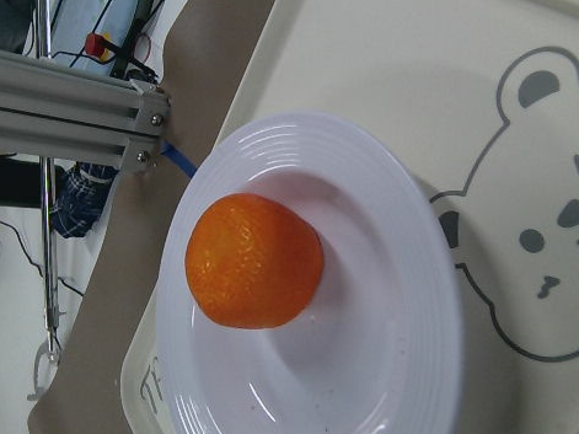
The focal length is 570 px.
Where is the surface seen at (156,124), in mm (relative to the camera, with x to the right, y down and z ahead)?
(-103, -72, 443)

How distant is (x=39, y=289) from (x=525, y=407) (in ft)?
2.864

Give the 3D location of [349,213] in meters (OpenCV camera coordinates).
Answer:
(0.030, -0.002, 0.282)

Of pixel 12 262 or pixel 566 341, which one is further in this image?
pixel 12 262

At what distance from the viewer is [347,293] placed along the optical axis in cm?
29.5

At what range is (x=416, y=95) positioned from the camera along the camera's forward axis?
0.275 meters

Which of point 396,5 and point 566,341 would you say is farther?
point 396,5

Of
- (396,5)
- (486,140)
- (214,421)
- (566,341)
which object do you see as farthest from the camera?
(214,421)

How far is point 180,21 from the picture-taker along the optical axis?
44.2 cm

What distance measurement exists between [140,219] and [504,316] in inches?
12.54

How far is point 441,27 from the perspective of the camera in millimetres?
267

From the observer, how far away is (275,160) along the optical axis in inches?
11.63

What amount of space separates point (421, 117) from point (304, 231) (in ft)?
0.265

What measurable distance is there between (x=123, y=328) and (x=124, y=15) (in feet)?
1.402

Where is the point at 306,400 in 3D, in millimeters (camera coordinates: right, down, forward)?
(9, 98, 303)

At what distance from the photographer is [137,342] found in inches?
17.84

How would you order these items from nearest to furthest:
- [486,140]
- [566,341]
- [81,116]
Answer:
[566,341] → [486,140] → [81,116]

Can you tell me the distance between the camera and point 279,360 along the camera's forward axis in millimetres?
321

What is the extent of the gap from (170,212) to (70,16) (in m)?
0.551

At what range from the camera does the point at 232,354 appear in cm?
32.8

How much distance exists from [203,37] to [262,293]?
22.5 cm

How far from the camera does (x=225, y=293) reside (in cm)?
27.8

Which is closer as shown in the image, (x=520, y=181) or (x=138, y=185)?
(x=520, y=181)
